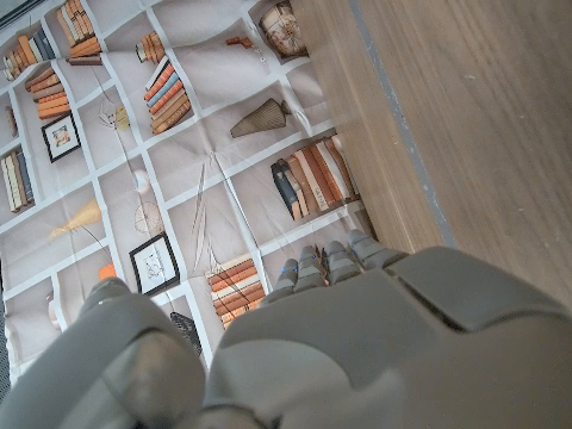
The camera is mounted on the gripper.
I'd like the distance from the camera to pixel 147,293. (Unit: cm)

53.1

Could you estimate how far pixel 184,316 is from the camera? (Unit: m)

0.510

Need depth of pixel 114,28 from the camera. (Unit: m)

0.682

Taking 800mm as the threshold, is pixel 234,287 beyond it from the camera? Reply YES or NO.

NO.

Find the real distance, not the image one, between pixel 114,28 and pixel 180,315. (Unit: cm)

70.4

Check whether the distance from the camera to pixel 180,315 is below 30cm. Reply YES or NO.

NO.

